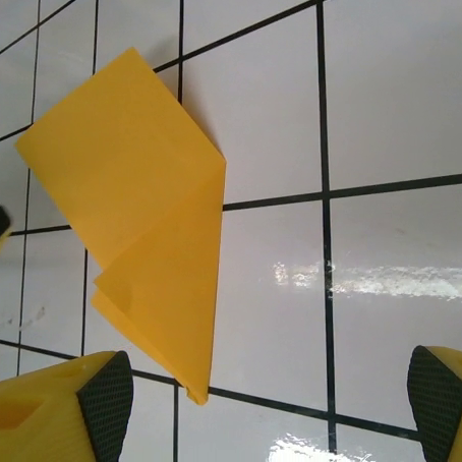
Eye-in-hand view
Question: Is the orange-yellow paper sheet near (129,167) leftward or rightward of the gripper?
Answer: To line up with the orange-yellow paper sheet, the gripper must shift left.

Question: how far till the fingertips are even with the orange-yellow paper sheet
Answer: In the pointing direction, the distance still to close between the jaws and the orange-yellow paper sheet is 15.4 cm.

